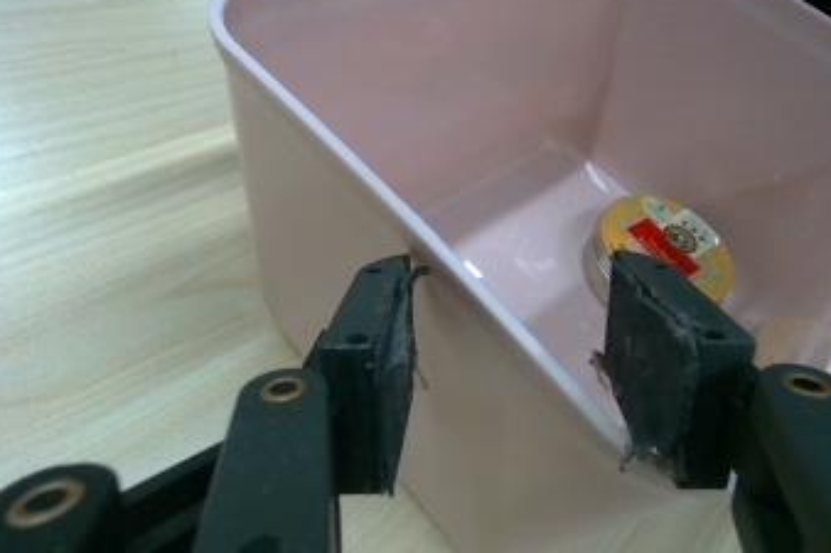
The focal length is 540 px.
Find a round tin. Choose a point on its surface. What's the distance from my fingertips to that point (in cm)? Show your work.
Where the fingertips would meet: pixel (515, 293), depth ≈ 11.4 cm
Round tin: pixel (645, 224), depth ≈ 28.2 cm
Forward = object depth − fingertip depth = 28.2 − 11.4 = 16.8 cm
Right of the fingertips ≈ 8.3 cm
Down from the fingertips ≈ -2.5 cm
Total distance = √(forward² + right² + down²) = √(16.8² + 8.3² + (-2.5)²) = 18.9 cm
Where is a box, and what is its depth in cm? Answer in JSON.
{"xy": [468, 99], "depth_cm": 26.5}
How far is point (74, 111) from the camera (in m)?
0.26
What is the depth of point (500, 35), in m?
0.26
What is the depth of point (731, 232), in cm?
28.0
